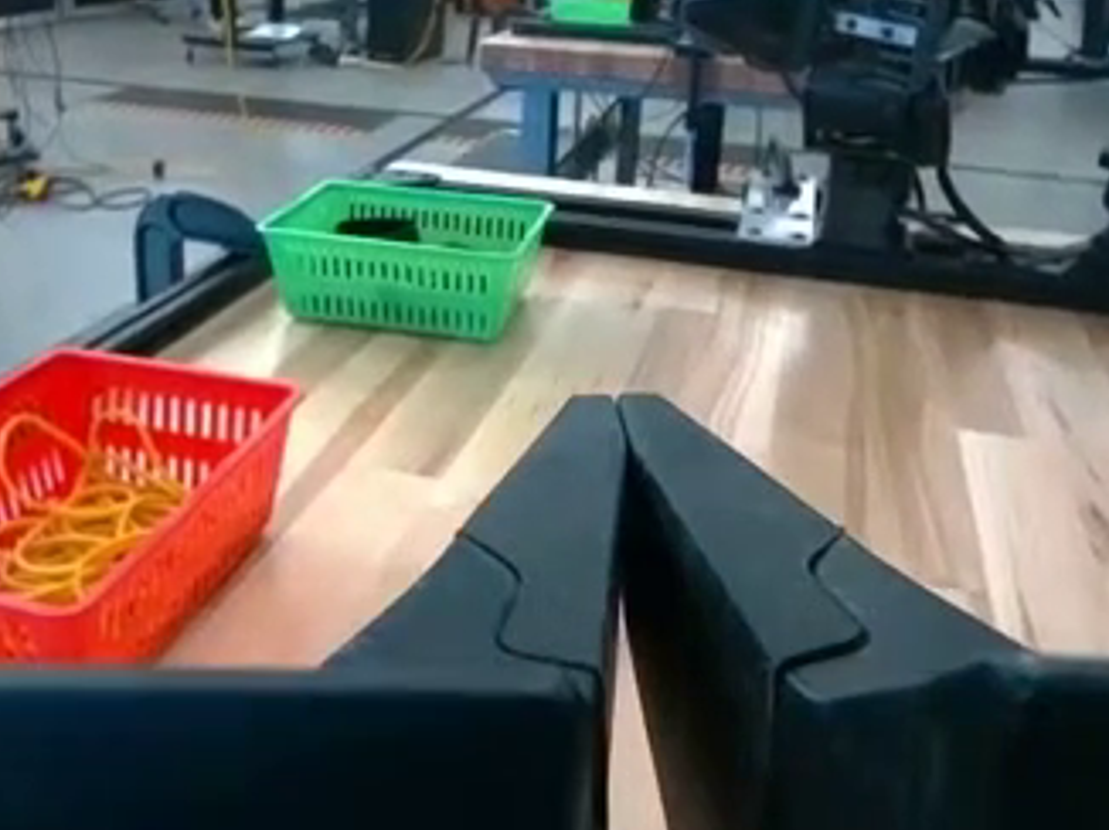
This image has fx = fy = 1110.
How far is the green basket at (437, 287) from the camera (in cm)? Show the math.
True span ~ 14.7 cm
Opposite edges: (268, 243), (528, 273)
Span in the image = sqrt((528 - 268)**2 + (273 - 243)**2) = 262 px
Depth = focal length * true span / span in the image = 1110 * 14.7 / 262 = 62.3 cm
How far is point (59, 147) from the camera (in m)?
4.31
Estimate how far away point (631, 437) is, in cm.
9.3
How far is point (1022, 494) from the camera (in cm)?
48.1
